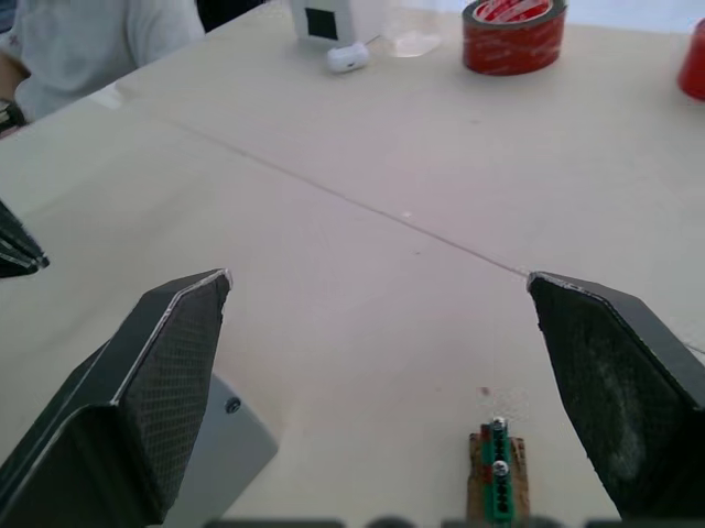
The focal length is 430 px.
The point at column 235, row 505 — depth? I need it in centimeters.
Its depth is about 20.1 centimeters.
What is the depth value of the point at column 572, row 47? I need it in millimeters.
Around 426 millimeters.
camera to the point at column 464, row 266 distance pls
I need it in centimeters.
Looks like 27.2 centimeters.
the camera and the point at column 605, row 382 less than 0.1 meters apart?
yes
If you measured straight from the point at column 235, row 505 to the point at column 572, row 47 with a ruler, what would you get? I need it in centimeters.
They're about 48.4 centimeters apart.
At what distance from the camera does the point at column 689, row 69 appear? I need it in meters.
Somewhere near 0.337 meters.
